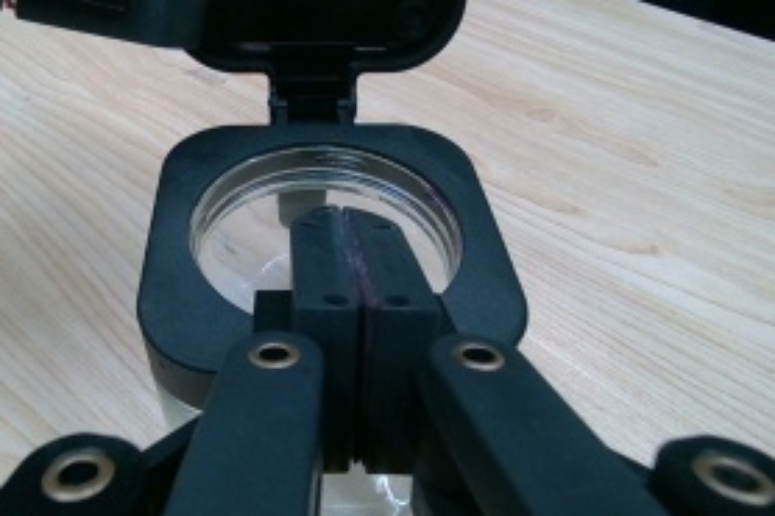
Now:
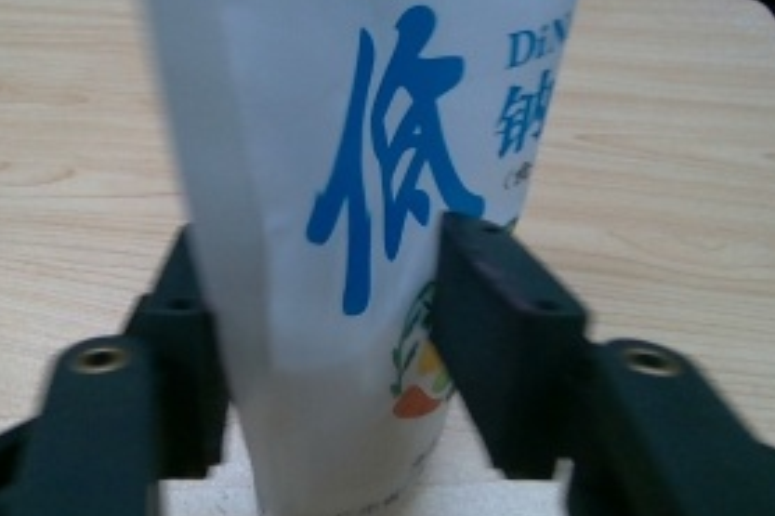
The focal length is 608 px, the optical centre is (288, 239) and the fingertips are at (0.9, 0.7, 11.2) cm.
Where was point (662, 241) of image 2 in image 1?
out of view
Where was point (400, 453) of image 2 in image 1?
out of view
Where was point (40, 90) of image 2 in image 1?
[598, 133]
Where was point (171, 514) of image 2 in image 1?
out of view
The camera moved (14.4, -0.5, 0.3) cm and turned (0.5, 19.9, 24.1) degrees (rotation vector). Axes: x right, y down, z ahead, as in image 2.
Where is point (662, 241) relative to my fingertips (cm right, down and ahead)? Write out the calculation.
Match in image 1: out of view, so can't triangulate
Depth by eye: about 22.3 cm
Right of the camera = (x - centre x) * depth / focal length = (662 - 288) * 22.3 / 608 = 13.7 cm
Down from the camera = (y - centre y) * depth / focal length = (241 - 239) * 22.3 / 608 = 0.1 cm
Offset = (right, down, depth) - fingertips = (13.7, 0.1, 22.3) - (0.9, 0.7, 11.2) = (12.8, -0.6, 11.1) cm
Between the fingers? no
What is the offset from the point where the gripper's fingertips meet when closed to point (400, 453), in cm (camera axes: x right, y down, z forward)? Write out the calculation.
Match in image 1: out of view, so can't triangulate
Depth by eye: about 13.6 cm
Right of the camera = (x - centre x) * depth / focal length = (400 - 288) * 13.6 / 608 = 2.5 cm
Down from the camera = (y - centre y) * depth / focal length = (453 - 239) * 13.6 / 608 = 4.8 cm
Offset = (right, down, depth) - fingertips = (2.5, 4.8, 13.6) - (0.9, 0.7, 11.2) = (1.6, 4.1, 2.4) cm
Between the fingers? no
